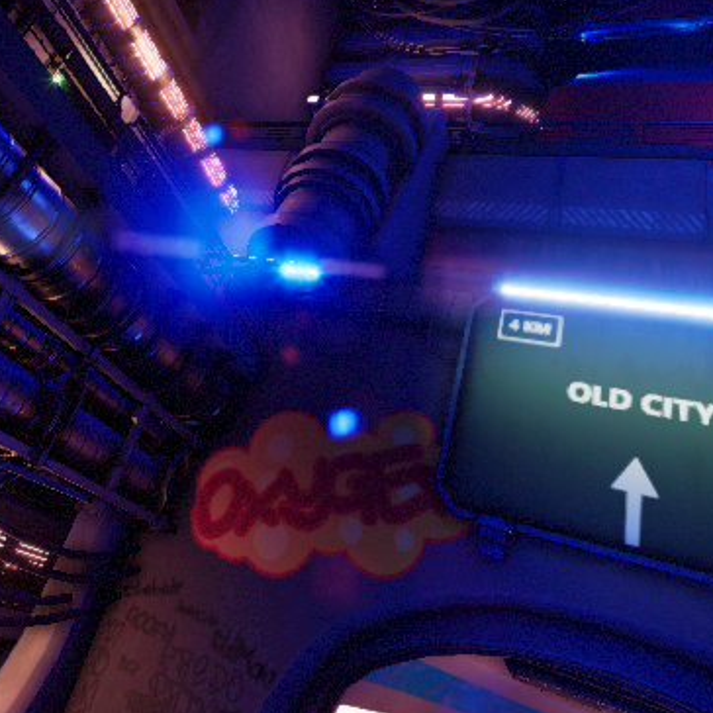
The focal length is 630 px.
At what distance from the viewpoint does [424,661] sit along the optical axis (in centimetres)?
2332

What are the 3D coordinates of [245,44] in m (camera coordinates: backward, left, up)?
(-28.27, 5.38, 15.30)

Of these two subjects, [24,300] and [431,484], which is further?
[431,484]

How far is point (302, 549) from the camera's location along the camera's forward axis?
1571cm

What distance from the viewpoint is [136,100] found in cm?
1789

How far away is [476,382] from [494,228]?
7.12 metres

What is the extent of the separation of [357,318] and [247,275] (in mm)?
3805

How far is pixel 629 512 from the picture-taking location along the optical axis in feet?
46.5

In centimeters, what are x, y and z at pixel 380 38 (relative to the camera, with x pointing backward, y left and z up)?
(-3793, -156, 2036)

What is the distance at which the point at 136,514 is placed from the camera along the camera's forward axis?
14.6 metres

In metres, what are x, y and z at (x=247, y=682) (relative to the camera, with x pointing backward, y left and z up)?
(-14.75, 2.50, -6.96)

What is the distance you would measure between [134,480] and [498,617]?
9.30 metres

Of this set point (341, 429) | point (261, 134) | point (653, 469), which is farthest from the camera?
point (261, 134)

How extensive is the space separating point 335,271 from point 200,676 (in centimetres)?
962

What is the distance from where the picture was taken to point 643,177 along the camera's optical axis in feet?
65.5

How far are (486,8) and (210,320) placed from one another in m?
32.0

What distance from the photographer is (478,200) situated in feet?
68.4

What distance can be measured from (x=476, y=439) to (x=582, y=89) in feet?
86.2

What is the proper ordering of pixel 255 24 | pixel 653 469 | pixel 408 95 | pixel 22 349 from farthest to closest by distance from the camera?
pixel 255 24, pixel 408 95, pixel 653 469, pixel 22 349

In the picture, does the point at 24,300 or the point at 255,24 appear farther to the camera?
the point at 255,24

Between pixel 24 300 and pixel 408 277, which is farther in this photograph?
pixel 408 277

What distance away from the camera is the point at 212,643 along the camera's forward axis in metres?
15.2

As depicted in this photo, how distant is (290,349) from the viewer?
18124 mm
